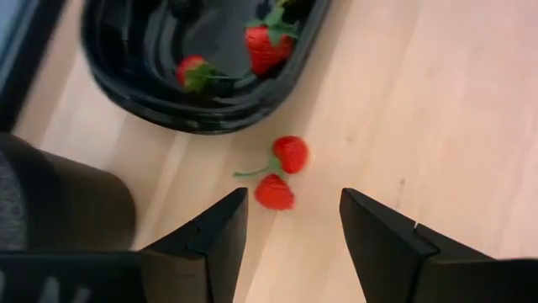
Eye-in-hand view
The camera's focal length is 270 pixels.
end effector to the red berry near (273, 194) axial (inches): 2.4
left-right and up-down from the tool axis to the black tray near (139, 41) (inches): left 4.4; up 2.6
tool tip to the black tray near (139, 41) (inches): 7.2
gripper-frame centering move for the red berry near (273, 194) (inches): left 0.4; down 1.2
